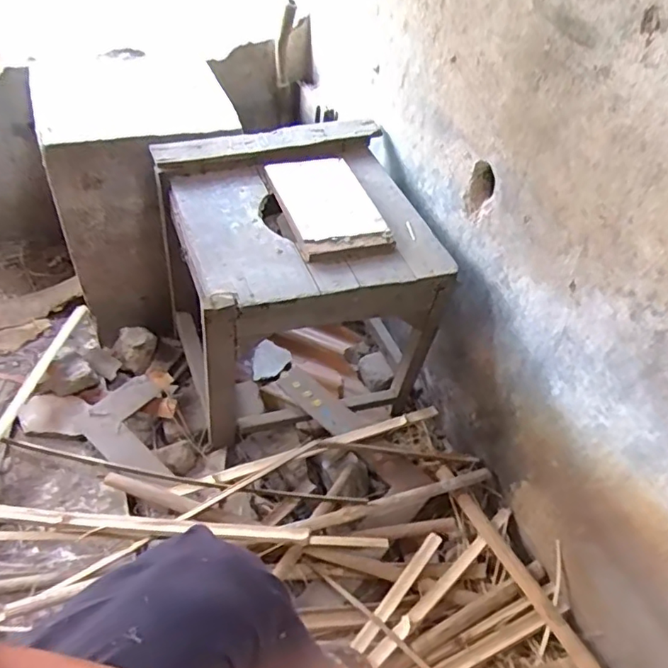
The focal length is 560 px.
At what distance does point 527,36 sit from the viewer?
768 mm

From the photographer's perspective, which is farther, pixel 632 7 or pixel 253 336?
pixel 253 336

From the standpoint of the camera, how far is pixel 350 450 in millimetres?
1111

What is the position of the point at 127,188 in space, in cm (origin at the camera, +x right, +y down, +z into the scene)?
(-39.0, -27.5, 106.9)

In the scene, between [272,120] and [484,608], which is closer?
[484,608]

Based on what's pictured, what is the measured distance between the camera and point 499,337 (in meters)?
0.968

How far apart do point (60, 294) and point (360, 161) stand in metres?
0.771

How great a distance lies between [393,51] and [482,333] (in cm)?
56.2

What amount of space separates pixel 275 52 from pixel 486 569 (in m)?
1.233

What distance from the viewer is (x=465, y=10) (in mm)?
878

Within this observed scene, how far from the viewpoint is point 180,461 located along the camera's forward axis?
1.079 metres

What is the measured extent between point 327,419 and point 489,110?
64.1 centimetres

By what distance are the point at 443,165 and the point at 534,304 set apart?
311 mm

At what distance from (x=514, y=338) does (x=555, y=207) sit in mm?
241

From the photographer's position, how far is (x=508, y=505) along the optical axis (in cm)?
105.7

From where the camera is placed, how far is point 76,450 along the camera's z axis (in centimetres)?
107.2

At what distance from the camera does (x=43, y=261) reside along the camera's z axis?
1.443m

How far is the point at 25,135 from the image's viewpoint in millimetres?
1243

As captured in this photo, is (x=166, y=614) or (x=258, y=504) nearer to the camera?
(x=166, y=614)

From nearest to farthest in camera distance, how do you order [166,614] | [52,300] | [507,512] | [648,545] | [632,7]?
[166,614], [632,7], [648,545], [507,512], [52,300]

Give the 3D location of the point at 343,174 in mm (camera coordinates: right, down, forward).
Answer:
(17, -301, 1064)

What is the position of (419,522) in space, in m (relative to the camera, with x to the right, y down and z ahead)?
(0.155, 0.343, 1.026)

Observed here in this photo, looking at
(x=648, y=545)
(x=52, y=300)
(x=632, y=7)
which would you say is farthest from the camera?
(x=52, y=300)
